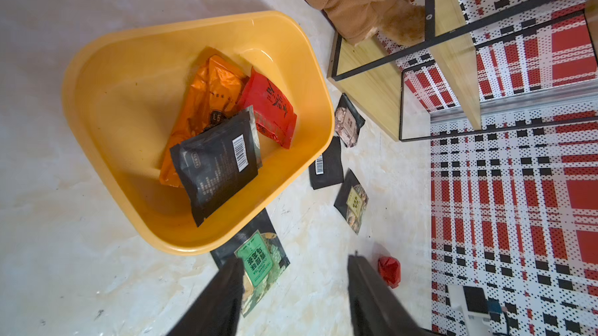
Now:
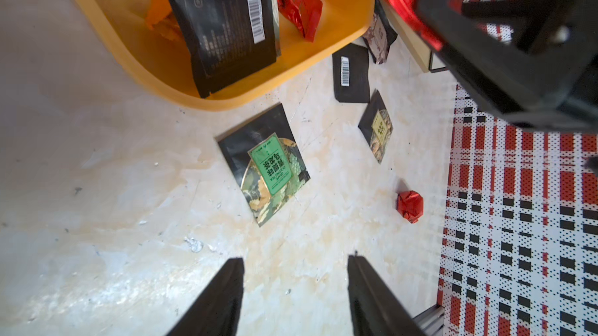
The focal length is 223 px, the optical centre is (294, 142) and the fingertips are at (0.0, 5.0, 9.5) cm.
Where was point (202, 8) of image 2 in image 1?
[200, 167]
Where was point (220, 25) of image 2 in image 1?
[213, 172]
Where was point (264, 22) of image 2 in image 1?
[247, 153]
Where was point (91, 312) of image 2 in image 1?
out of view
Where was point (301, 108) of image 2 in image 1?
[280, 202]
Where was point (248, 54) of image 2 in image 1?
[234, 181]
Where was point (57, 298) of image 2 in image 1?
out of view
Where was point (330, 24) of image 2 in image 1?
[303, 132]
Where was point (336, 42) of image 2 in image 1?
[311, 157]
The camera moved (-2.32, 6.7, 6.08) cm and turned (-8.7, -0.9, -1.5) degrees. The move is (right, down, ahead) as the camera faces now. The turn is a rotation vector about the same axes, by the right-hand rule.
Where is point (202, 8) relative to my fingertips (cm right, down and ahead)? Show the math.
Same point in image 1: (200, 167)
Lens distortion: small, but non-square pixels can throw off triangulation
Estimated depth ≈ 13.9 cm
Right of the camera ≈ -5.8 cm
Down from the camera ≈ -7.8 cm
From the fingertips = (right, down, depth) − fingertips = (-5.8, -7.8, 13.9) − (0.0, 5.0, 9.5) = (-5.8, -12.8, 4.4) cm
Between the fingers? no
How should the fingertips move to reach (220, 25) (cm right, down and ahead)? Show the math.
Same point in image 1: (213, 172)
Lens distortion: small, but non-square pixels can throw off triangulation
Estimated depth ≈ 15.1 cm
Right of the camera ≈ -5.0 cm
Down from the camera ≈ -7.4 cm
From the fingertips = (right, down, depth) − fingertips = (-5.0, -7.4, 15.1) − (0.0, 5.0, 9.5) = (-5.0, -12.4, 5.6) cm
Between the fingers? no
